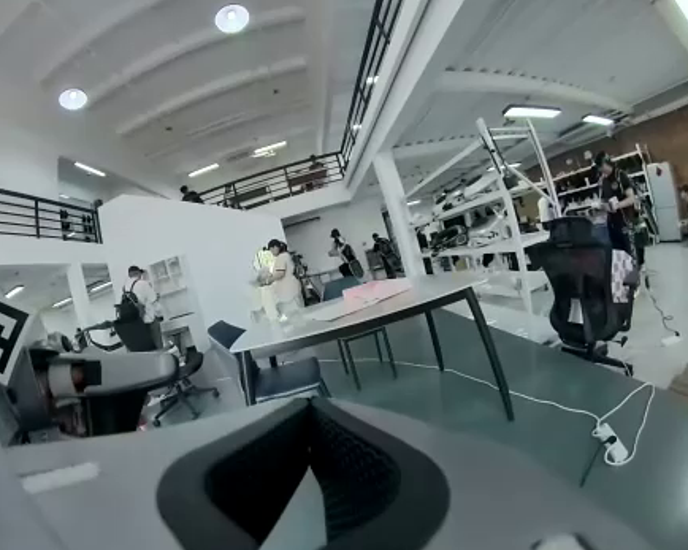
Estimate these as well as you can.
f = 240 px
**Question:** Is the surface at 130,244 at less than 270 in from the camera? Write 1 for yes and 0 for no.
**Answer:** 1

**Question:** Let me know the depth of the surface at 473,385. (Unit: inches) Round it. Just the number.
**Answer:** 54

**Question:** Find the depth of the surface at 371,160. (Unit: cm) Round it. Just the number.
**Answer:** 382

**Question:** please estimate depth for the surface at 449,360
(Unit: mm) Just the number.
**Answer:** 1768

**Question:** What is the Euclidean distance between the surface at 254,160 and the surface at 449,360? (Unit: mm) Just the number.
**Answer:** 9296

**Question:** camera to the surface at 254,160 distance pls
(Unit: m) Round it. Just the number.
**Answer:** 8.32

